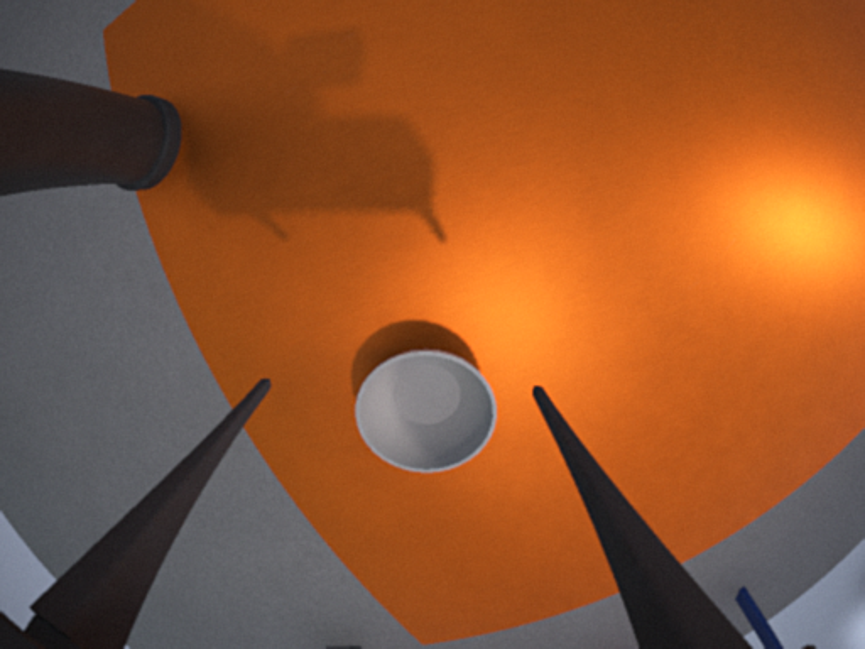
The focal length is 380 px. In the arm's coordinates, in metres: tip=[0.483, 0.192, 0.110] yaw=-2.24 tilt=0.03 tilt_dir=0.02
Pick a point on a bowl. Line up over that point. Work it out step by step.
Bowl: at (426, 411)
Where the gripper would land: (415, 299)
Error right in the image: about 0.011 m
Error up in the image: about -0.098 m
Image right, in the arm's axes = (cos(yaw), sin(yaw)) = (cos(-2.24), sin(-2.24)) = (-0.620, -0.784)
Image up, in the arm's axes = (-sin(yaw), cos(yaw)) = (0.784, -0.620)
Move = error right * image right + error up * image up = 0.011 * (-0.620, -0.784) + (-0.098) * (0.784, -0.620) = (-0.084, 0.052) m
Target = tip + move = (0.483, 0.192) + (-0.084, 0.052) = (0.399, 0.244) m
Distance to move = sqrt((-0.084)^2 + 0.052^2) = 0.099 m
Lined up before the move (within 0.02 m)? 0.099 >= 0.02, so no
